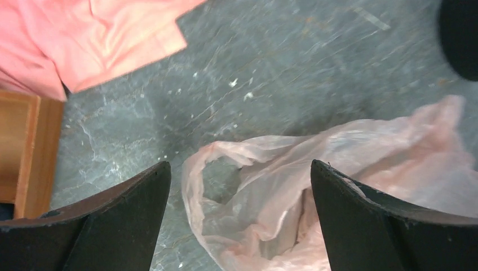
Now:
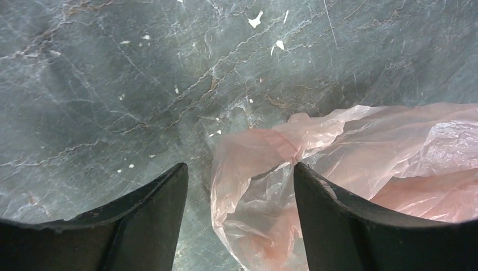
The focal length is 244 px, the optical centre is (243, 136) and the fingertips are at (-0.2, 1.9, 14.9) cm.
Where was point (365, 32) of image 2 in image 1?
[309, 89]
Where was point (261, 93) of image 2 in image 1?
[242, 121]
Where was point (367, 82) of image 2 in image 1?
[323, 121]
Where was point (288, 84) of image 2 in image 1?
[260, 117]
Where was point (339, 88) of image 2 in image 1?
[299, 123]
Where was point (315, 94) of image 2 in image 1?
[281, 125]
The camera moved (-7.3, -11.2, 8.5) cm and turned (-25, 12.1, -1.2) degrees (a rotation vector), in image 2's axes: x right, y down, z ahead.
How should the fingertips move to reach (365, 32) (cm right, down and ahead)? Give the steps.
Match in image 1: (309, 89)
Lens distortion: small
With the camera's turn undone = (309, 89) rotated by (25, -12.1, 1.2) degrees = (265, -35)
Parallax in x = 265 − 365 = -100 px
Pixels from centre = 265 − 243 = 22 px
Depth = (focal length × move right − pixels from centre × move ahead) ÷ parallax = (244 × (-7.3) − 22 × 8.5) ÷ (-100) = (-1781.2 − 187) ÷ (-100) = -1968.2 ÷ (-100) = 19.7 cm
Right of the camera ≈ 10.0 cm
Down from the camera ≈ -8.5 cm
Offset = (right, down, depth) − fingertips = (10.0, -8.5, 19.7) − (-0.2, 1.9, 14.9) = (10.2, -10.4, 4.8) cm
Between the fingers? no
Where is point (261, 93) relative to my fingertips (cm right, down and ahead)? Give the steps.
Match in image 1: (242, 121)
Lens distortion: small
With the camera's turn undone = (242, 121) rotated by (25, -12.1, 1.2) degrees = (187, 0)
Parallax in y = 0 − 93 = -93 px
Pixels from centre = 0 − 136 = -136 px
Depth = (focal length × move down − pixels from centre × move ahead) ÷ parallax = (244 × (-11.2) − (-136) × 8.5) ÷ (-93) = (-2732.8 − (-1156)) ÷ (-93) = -1576.8 ÷ (-93) = 17.0 cm
Right of the camera = (x − centre x) × depth ÷ focal length = (261 − 243) × 17.0 ÷ 244 = 1.3 cm
Down from the camera = (y − centre y) × depth ÷ focal length = (93 − 136) × 17.0 ÷ 244 = -3.0 cm
Offset = (right, down, depth) − fingertips = (1.3, -3.0, 17.0) − (-0.2, 1.9, 14.9) = (1.5, -4.9, 2.1) cm
Between the fingers? no
